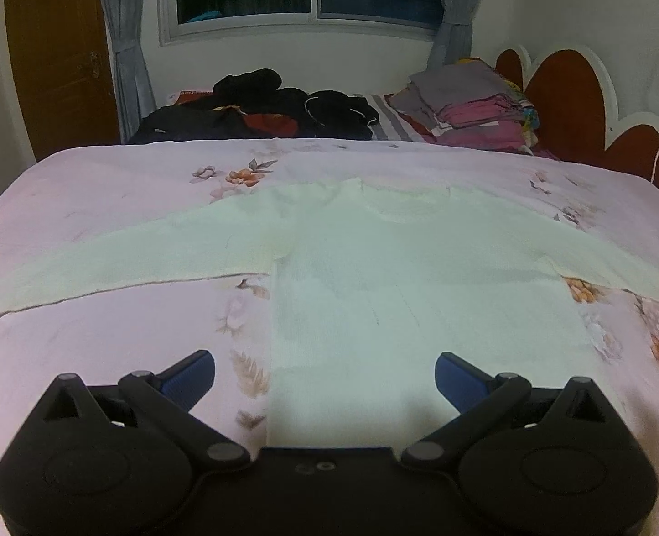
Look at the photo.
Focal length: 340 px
Prompt: Does the photo show a pink floral bed sheet?
Response: Yes.

Prompt: Locate the pale cream long-sleeved sweater with one point.
Response: (407, 275)

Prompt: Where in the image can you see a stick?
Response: I'd need a view that shows the stick, and this one doesn't.

